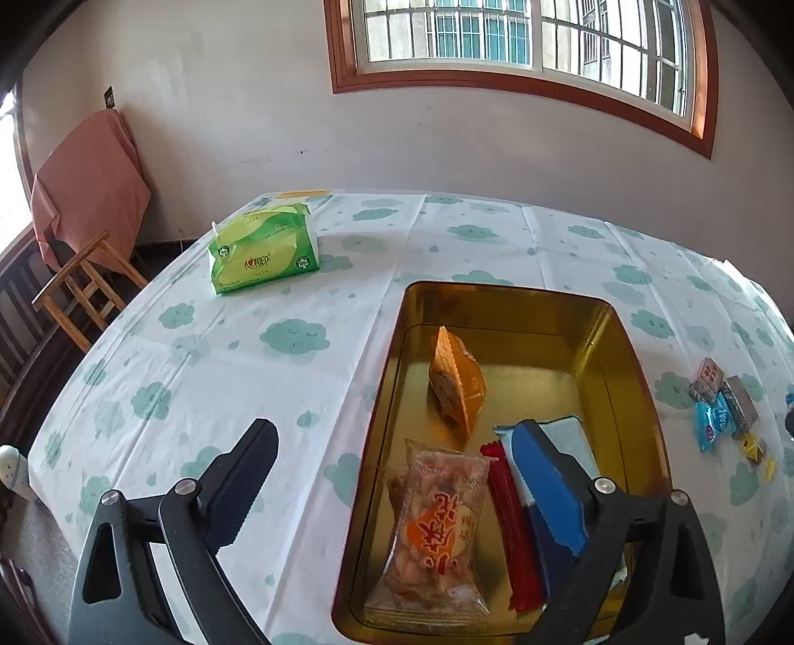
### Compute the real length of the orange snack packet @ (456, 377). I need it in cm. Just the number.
5.9

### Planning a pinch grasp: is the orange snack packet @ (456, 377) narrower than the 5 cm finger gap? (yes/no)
Yes

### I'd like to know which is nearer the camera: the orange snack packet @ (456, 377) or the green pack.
orange snack packet

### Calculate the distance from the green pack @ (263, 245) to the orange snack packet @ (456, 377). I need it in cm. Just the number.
26.0

